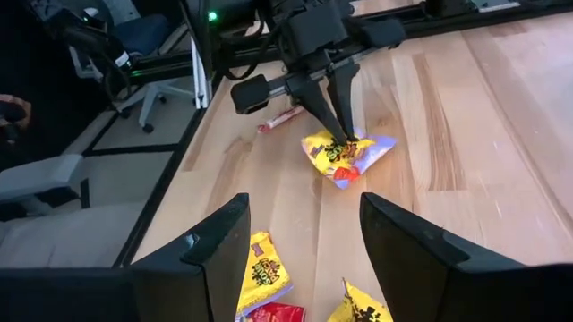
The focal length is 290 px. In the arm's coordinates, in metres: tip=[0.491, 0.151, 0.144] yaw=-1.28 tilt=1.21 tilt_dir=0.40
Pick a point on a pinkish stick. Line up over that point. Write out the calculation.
Pinkish stick: at (282, 118)
Spot straight below the gripper: below the image
Gap right in the image ≈ -0.049 m
Gap up in the image ≈ 0.248 m
Image right, in the arm's axes = (cos(yaw), sin(yaw)) = (cos(-1.28), sin(-1.28)) = (0.287, -0.958)
Image up, in the arm's axes = (-sin(yaw), cos(yaw)) = (0.958, 0.287)
Move = gap right × image right + gap up × image up = -0.049 × (0.287, -0.958) + 0.248 × (0.958, 0.287) = (0.224, 0.118) m
New position = tip + move = (0.491, 0.151) + (0.224, 0.118) = (0.715, 0.269) m
Length of the move = √(0.224² + 0.118²) = 0.253 m
Already lined up (within 0.02 m)? 0.253 ≥ 0.02, so no
